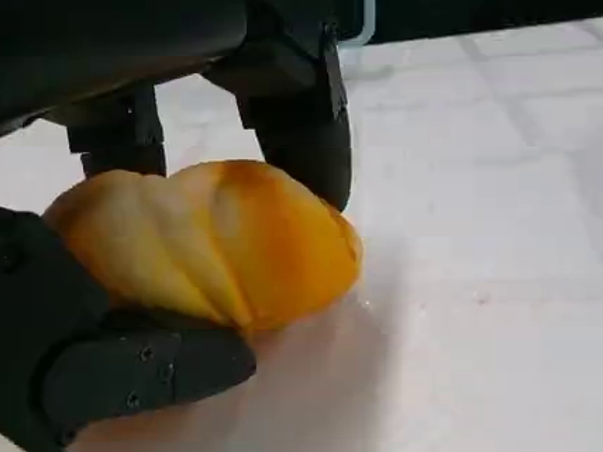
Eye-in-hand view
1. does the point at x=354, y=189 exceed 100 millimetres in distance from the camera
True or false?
true
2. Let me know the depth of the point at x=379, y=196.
approximately 25.3 centimetres
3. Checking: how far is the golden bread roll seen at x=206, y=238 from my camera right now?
approximately 11.5 centimetres
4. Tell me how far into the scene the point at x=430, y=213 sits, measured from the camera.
approximately 23.5 centimetres
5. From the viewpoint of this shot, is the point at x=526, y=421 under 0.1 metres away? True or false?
false
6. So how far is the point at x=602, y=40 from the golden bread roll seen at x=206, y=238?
approximately 42.9 centimetres
